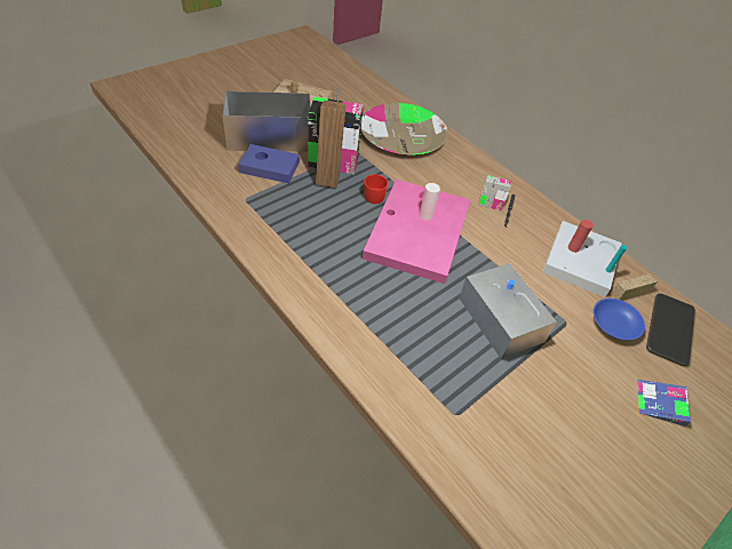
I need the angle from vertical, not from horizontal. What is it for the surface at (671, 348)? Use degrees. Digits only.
90
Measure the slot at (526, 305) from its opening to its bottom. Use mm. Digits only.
5
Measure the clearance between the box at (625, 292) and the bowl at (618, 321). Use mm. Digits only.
13
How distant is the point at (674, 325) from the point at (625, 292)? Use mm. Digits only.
97
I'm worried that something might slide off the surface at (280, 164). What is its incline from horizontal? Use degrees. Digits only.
0
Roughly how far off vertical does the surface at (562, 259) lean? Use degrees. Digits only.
90
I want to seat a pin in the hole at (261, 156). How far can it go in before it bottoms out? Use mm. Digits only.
14
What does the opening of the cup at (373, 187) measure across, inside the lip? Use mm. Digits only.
43
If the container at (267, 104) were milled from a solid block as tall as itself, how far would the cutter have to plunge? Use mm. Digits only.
83
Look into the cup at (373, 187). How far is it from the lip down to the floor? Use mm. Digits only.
31
